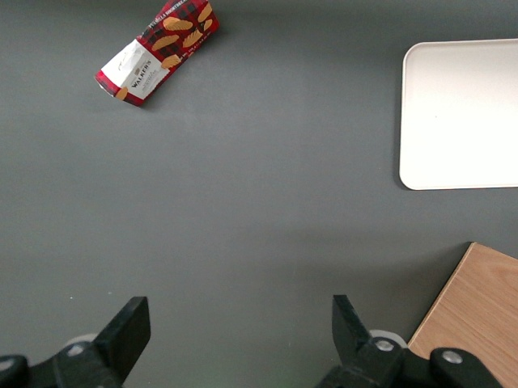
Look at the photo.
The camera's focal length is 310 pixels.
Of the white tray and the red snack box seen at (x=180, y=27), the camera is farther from the white tray.
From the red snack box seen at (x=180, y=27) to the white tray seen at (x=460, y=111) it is 0.517m.
